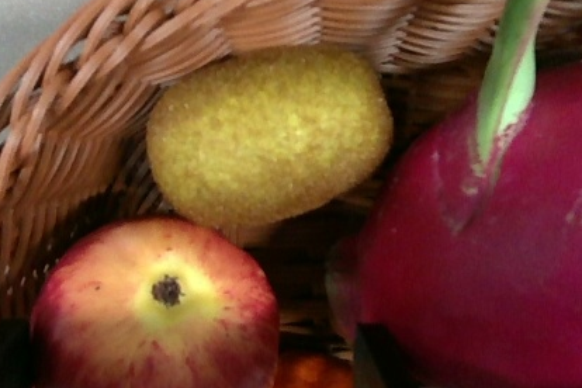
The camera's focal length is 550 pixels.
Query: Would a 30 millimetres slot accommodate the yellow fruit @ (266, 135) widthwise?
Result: No
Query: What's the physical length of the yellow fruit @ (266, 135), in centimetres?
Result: ~6.3 centimetres
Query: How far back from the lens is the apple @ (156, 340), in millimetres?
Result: ~133 millimetres
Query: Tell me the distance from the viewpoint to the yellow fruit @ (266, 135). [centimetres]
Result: ~13.0 centimetres
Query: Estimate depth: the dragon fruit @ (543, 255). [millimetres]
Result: ~103 millimetres
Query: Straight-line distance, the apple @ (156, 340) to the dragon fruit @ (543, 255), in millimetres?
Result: ~88 millimetres
